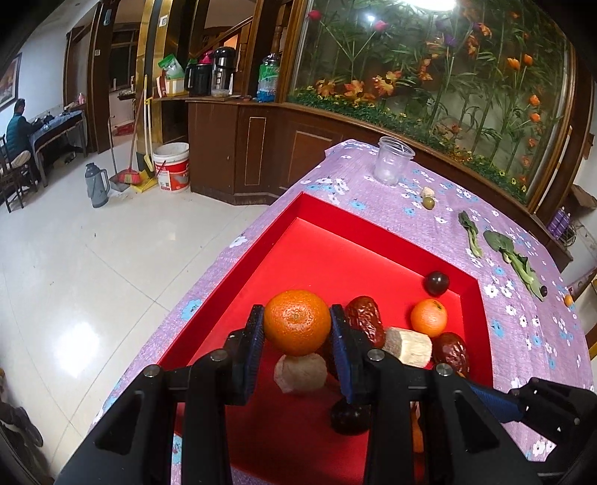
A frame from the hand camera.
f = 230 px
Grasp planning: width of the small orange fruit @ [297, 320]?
~0.032 meters
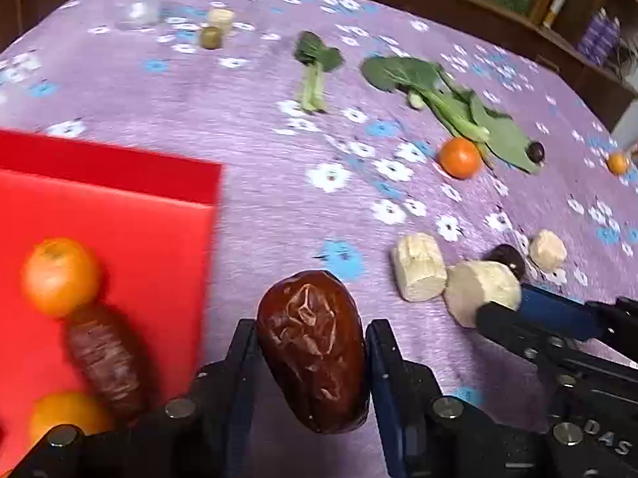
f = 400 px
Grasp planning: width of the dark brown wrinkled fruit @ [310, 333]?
~0.027 meters
